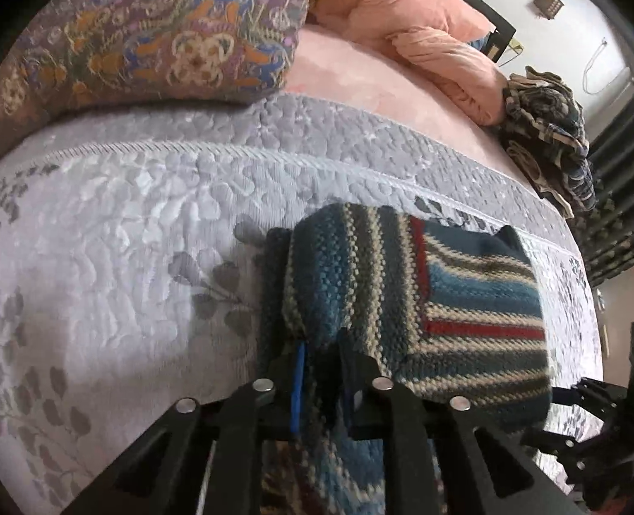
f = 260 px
camera to pixel 153,243 distance pls
Use a full sentence.
Measured from the camera, pixel 153,243 is 165 millimeters away.
how much behind pixel 313,381 is pixel 161,168
Use a full sentence.
From the camera, pixel 161,168 is more distant than pixel 313,381 by 88 millimeters.
which of pixel 426,160 and pixel 296,129 does the camera see from farther away
Use a full sentence.
Ranking pixel 426,160 and pixel 296,129 by depth, the farther comes out as pixel 426,160.
